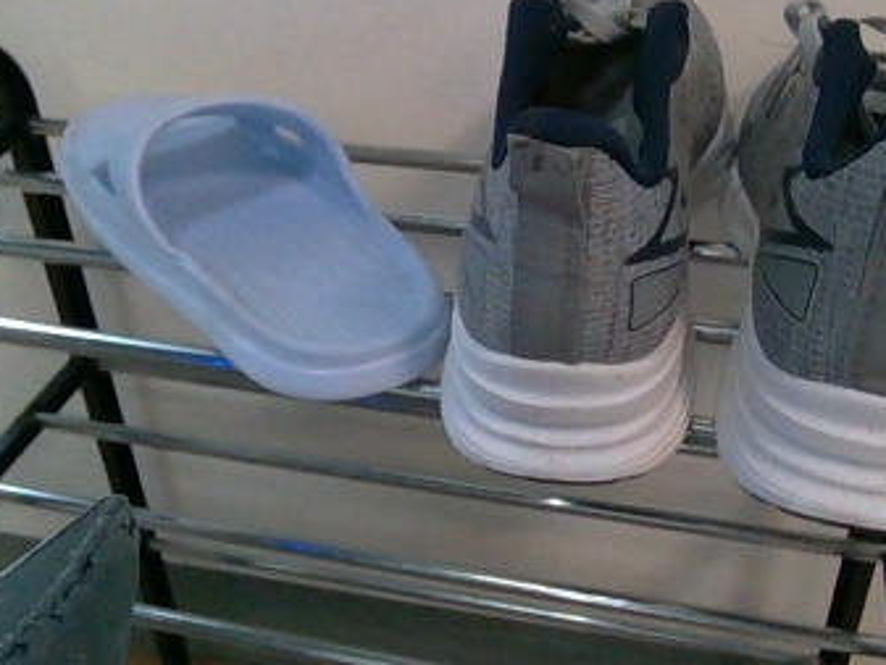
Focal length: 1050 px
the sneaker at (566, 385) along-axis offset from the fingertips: 0.185m.
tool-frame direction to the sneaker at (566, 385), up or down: Down.
